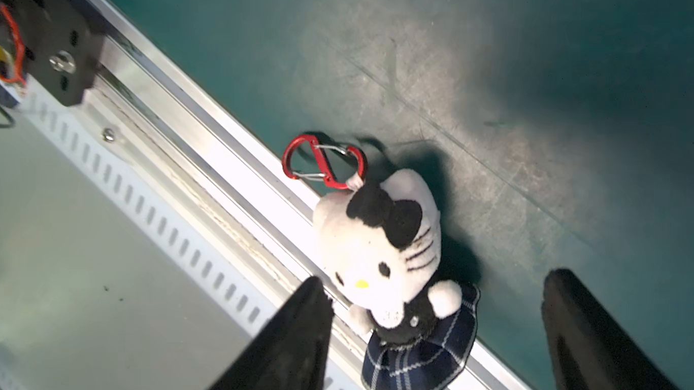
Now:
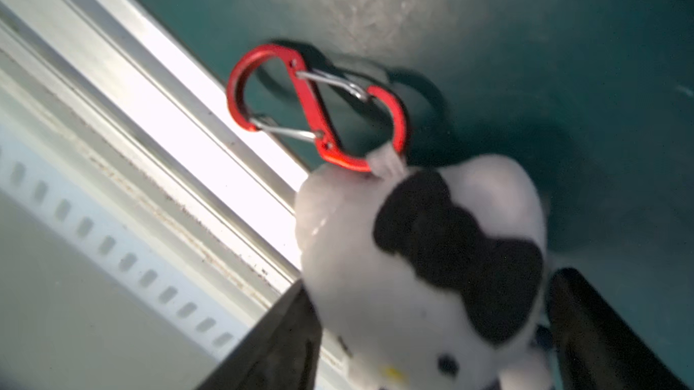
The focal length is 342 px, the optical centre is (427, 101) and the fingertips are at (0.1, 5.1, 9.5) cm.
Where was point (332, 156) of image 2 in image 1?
[331, 184]
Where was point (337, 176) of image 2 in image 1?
[333, 194]
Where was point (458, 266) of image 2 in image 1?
[379, 214]
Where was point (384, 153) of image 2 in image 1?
[354, 178]
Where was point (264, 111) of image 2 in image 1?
[300, 168]
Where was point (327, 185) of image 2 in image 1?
[328, 199]
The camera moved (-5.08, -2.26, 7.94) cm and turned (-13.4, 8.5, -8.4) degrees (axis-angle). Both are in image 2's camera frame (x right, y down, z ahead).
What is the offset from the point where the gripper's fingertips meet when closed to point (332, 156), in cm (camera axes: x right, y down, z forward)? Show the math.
Same point in image 1: (331, 184)
Lens distortion: small, but non-square pixels can throw off triangulation
Depth by eye ~ 8.6 cm
Right of the camera = (x - centre x) * depth / focal length = (332 - 427) * 8.6 / 342 = -2.4 cm
Down from the camera = (y - centre y) * depth / focal length = (156 - 101) * 8.6 / 342 = 1.4 cm
Offset = (right, down, depth) - fingertips = (-2.4, 1.4, 8.6) - (0.1, 5.1, 9.5) = (-2.5, -3.7, -0.9) cm
Between the fingers? no
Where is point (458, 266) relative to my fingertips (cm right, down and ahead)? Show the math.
Same point in image 1: (379, 214)
Lens distortion: small
Without the rotation = (379, 214) rotated by (13.4, -8.5, 8.4) degrees = (319, 121)
Shift in y = 121 - 266 = -145 px
Pixels from centre = 121 - 101 = 20 px
Depth = (focal length * move down - pixels from centre * move ahead) / shift = (342 * (-2.26) - 20 * 7.94) / (-145) = (-772.92 - 158.8) / (-145) = -931.72 / (-145) = 6.4 cm
Right of the camera ~ 0.6 cm
Down from the camera ~ 2.9 cm
Offset = (right, down, depth) - fingertips = (0.6, 2.9, 6.4) - (0.1, 5.1, 9.5) = (0.5, -2.2, -3.1) cm
Between the fingers? no
